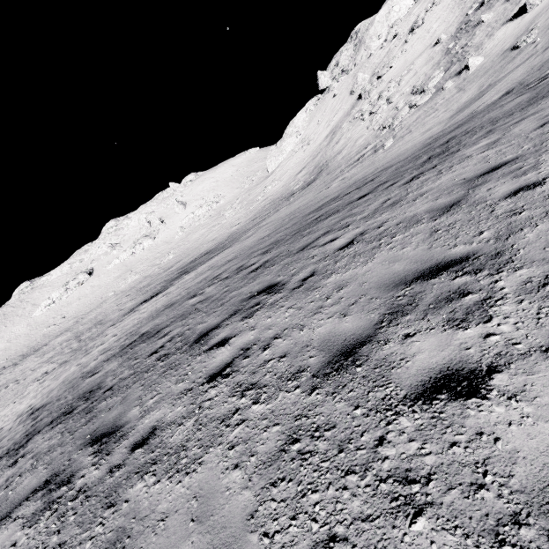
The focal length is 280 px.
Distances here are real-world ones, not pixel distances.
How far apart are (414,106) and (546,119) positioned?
1910 cm

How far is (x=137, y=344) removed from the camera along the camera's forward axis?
10081mm

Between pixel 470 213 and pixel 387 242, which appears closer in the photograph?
pixel 470 213

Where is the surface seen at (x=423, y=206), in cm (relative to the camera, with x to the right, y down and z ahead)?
(335, -153, 632)

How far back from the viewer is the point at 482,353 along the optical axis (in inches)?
91.8

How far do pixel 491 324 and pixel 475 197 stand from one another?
12.2ft

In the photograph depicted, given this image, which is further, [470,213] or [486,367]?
[470,213]

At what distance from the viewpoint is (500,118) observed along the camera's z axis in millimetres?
9711

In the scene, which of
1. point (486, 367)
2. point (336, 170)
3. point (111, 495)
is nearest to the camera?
point (486, 367)

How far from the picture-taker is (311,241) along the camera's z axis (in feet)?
29.8

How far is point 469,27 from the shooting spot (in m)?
22.8

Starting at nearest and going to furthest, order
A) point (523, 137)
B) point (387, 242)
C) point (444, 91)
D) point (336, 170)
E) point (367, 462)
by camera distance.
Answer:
point (367, 462)
point (387, 242)
point (523, 137)
point (444, 91)
point (336, 170)

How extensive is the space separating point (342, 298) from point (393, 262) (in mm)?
1077

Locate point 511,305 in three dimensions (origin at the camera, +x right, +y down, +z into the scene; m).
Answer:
(2.19, 0.28, 2.60)

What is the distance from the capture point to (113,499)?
10.5 ft

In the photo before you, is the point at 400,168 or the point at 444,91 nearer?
the point at 400,168

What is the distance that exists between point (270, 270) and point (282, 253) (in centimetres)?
151

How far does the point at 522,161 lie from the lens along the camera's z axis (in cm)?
558

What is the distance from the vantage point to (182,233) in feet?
183

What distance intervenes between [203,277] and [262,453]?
556 inches

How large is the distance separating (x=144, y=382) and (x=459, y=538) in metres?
5.97

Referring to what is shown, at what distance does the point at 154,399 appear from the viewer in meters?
4.91

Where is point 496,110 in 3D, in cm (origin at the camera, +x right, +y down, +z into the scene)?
(878, -648, 1106)
